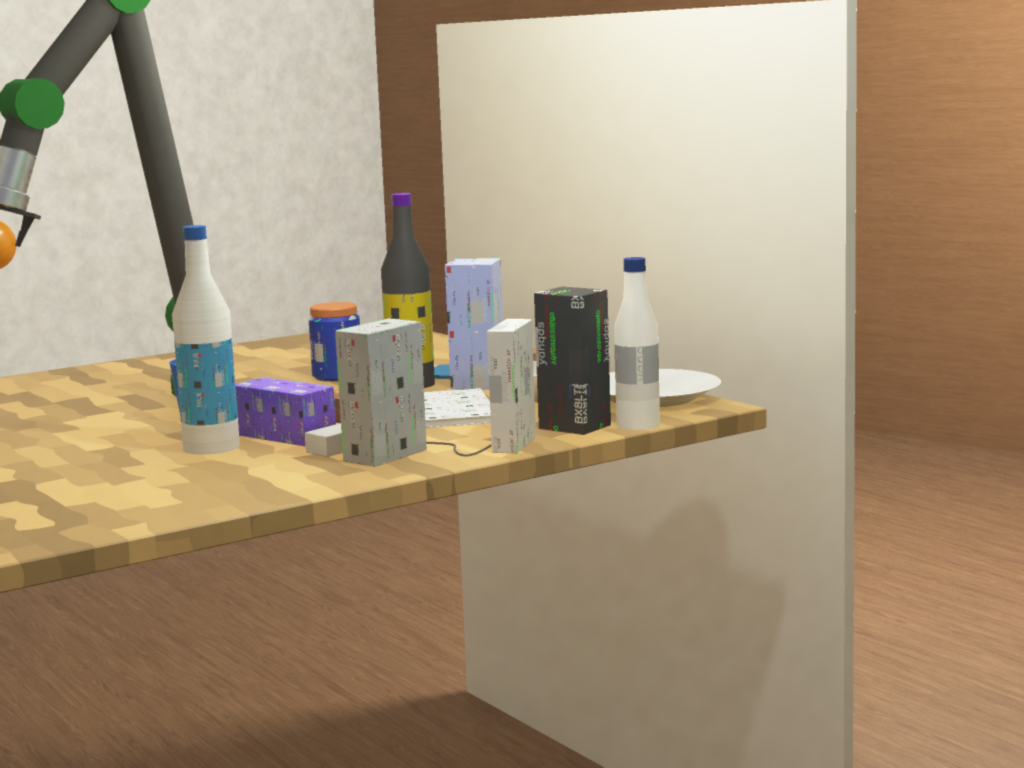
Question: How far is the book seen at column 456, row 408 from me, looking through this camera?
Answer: 235 cm

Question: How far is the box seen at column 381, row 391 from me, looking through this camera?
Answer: 208 cm

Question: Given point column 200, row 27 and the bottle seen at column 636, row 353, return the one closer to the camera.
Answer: the bottle seen at column 636, row 353

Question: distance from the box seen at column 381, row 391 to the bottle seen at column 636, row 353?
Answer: 36 cm

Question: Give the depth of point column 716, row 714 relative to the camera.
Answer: 276 cm

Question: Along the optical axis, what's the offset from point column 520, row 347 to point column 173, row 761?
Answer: 104 cm

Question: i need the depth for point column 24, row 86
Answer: 232 cm

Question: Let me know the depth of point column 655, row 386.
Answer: 223 cm

